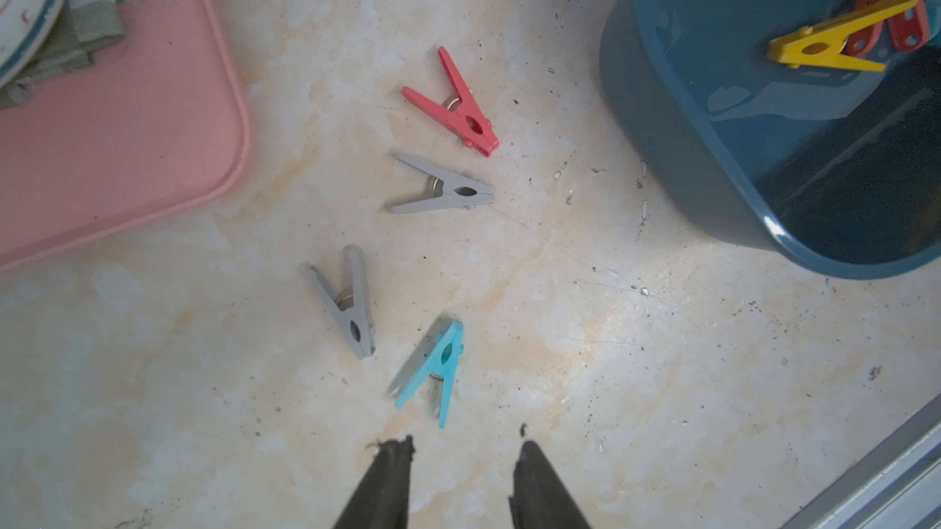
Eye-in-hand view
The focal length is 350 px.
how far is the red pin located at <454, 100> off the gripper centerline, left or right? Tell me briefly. Close to 0.3cm to the right.
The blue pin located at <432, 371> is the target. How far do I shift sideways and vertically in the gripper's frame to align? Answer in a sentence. In the gripper's own frame, pointing the fingers straight at the blue pin located at <432, 371> calls for a shift of 0.9cm to the left and 5.2cm down.
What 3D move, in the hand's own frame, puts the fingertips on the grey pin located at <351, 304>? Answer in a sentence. The TCP reaches the grey pin located at <351, 304> after a tool-frame translation of 5.3cm to the left, 2.4cm down and 9.7cm forward.
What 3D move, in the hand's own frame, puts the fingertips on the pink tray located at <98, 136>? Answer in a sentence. Move the gripper 18.8cm to the left, 5.4cm up and 13.2cm forward.
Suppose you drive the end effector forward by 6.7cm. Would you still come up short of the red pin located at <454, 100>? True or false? true
